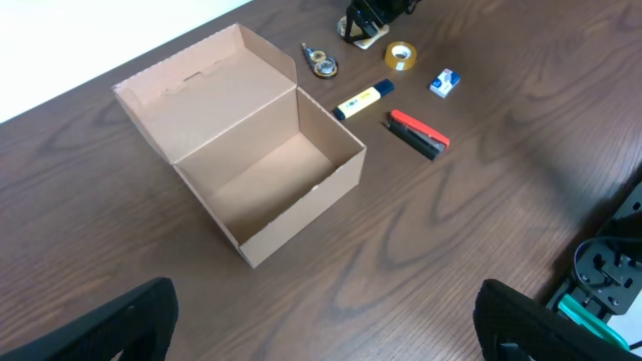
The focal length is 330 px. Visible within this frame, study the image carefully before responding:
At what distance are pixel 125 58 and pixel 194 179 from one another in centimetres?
33.9

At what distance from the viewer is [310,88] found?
57.1 cm

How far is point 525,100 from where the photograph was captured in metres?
0.567

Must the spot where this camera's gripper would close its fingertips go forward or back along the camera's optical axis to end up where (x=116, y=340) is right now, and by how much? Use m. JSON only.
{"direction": "back", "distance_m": 0.025}

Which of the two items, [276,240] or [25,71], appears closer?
[276,240]

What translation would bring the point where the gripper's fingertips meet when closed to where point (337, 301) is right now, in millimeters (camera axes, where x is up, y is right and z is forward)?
(-118, 19, 315)

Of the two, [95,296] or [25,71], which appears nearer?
[95,296]

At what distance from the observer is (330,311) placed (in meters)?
0.404

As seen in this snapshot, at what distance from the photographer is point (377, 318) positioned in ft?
1.317

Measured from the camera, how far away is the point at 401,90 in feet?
1.875

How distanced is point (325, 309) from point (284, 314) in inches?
2.02

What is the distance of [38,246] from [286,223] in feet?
1.139

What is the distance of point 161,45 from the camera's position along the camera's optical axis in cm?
61.9

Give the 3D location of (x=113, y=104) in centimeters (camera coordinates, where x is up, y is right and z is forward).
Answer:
(13.0, -35.7, 55.0)

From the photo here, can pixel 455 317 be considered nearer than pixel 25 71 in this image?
Yes

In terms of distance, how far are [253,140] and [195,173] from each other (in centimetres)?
9.1

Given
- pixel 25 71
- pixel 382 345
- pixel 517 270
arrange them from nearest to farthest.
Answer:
pixel 382 345
pixel 517 270
pixel 25 71

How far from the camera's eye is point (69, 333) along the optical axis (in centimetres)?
6.1

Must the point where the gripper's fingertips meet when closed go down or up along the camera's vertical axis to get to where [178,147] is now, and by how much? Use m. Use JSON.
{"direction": "up", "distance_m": 0.074}

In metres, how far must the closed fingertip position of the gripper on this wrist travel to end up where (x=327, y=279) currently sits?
0.340

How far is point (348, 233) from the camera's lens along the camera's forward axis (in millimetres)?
451

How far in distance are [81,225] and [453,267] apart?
51.4 cm

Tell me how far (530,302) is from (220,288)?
1.309ft

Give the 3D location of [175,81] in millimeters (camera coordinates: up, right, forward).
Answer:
(141, -211, 461)

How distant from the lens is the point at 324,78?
582 mm

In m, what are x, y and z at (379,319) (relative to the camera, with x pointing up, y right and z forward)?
(-0.171, 0.069, 0.401)

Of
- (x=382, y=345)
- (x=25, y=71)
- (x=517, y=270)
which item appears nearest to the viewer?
(x=382, y=345)
